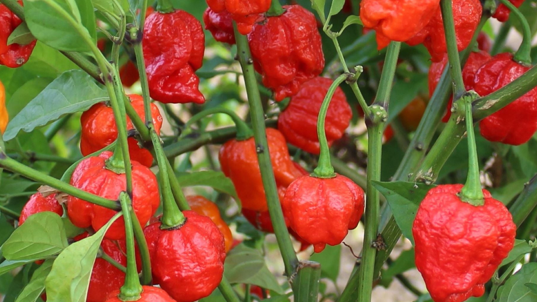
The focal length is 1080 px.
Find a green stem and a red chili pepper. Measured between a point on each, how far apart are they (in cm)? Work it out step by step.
Green stem: at (265, 153), depth: about 54.5 cm
Red chili pepper: at (459, 243), depth: about 43.1 cm
Gap in the image plane: about 9.3 cm
Depth gap = 54.5 - 43.1 = 11.4 cm
Straight-line distance = sqrt(gap in the image plane^2 + depth gap^2) = sqrt(9.3^2 + 11.4^2) = 14.7 cm
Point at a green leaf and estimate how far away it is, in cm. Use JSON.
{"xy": [70, 299], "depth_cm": 39.5}
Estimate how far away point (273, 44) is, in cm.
54.3
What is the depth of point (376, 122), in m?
0.473
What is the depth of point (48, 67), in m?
0.525
